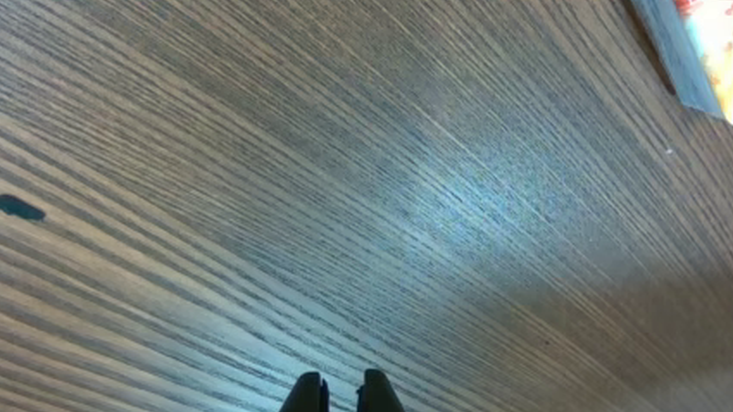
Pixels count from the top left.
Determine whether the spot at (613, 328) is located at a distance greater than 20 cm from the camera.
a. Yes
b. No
a.
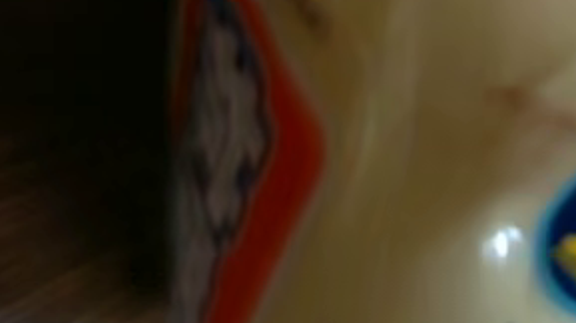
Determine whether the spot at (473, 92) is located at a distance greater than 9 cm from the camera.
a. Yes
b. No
b.
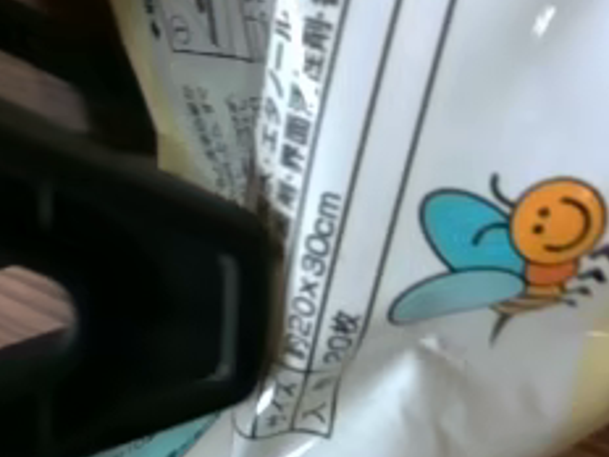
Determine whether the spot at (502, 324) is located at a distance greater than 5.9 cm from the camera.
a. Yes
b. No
a.
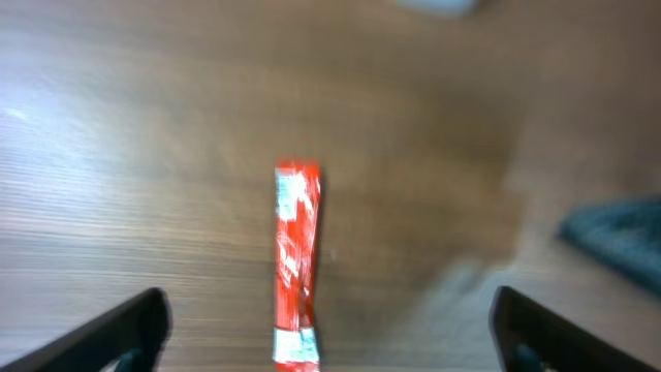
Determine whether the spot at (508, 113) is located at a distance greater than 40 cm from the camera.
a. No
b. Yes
a.
